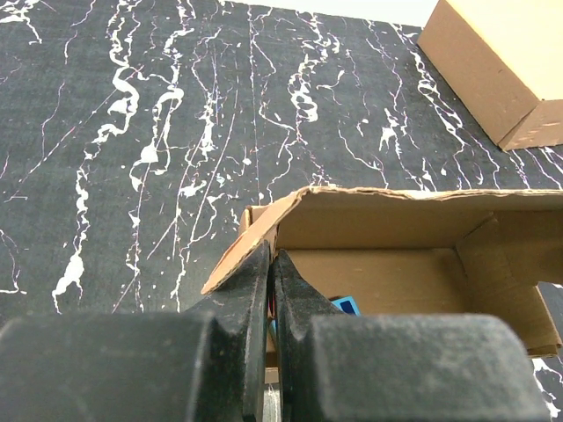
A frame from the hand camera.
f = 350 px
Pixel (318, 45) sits 406 mm from the camera.
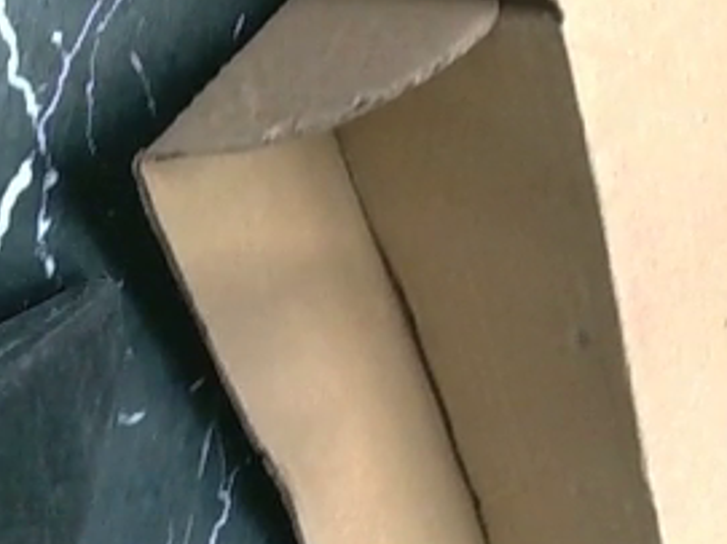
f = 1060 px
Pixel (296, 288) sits 178 mm from the camera.
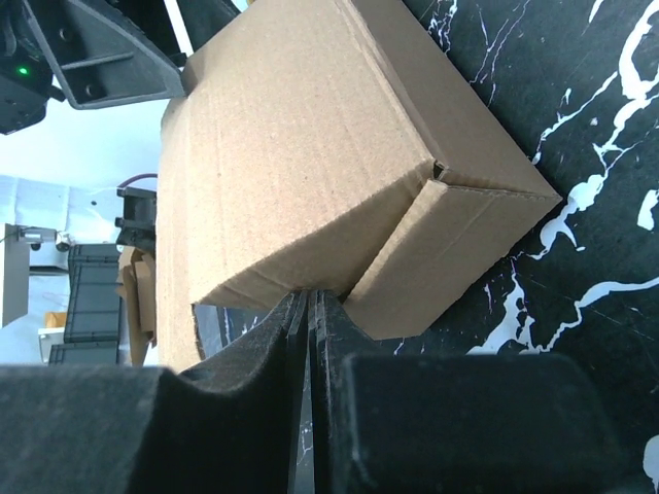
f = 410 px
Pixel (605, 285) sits 123 mm from the camera.
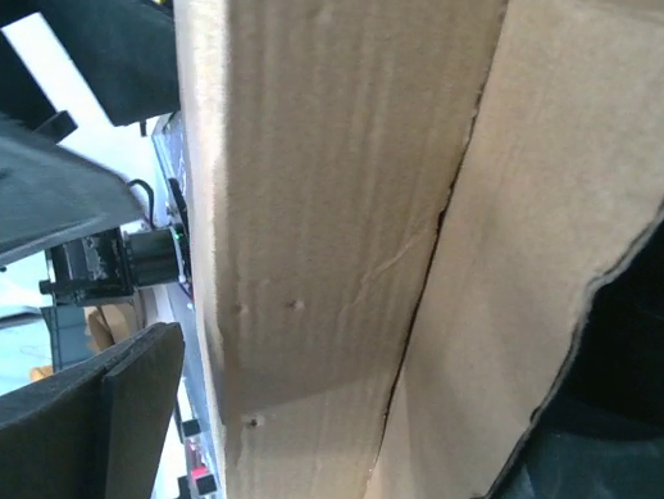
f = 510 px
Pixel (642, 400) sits 91 mm from the camera.
